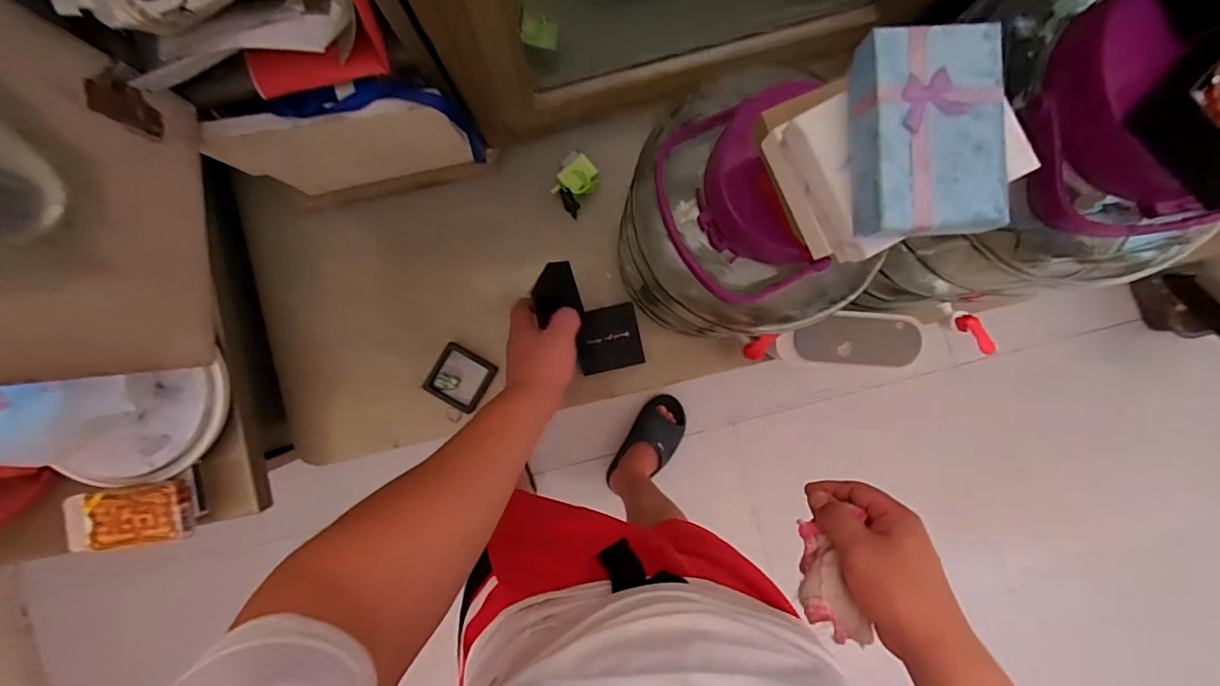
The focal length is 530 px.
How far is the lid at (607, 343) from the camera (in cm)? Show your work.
Opposite edges: (577, 347), (640, 334)
Physical span ≈ 8.3 cm
Span in the image = √((640 - 577)² + (347 - 334)²) = 64 px
Depth = focal length × physical span / span in the image = 530 × 8.3 / 64 = 68.7 cm
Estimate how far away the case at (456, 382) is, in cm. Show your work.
Opposite edges: (435, 363), (486, 393)
Physical span ≈ 7.4 cm
Span in the image = √((486 - 435)² + (393 - 363)²) = 59 px
Depth = focal length × physical span / span in the image = 530 × 7.4 / 59 = 66.5 cm
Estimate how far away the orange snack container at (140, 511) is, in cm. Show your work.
Opposite edges: (65, 529), (199, 501)
Physical span ≈ 14.4 cm
Span in the image = √((199 - 65)² + (529 - 501)²) = 137 px
Depth = focal length × physical span / span in the image = 530 × 14.4 / 137 = 55.7 cm
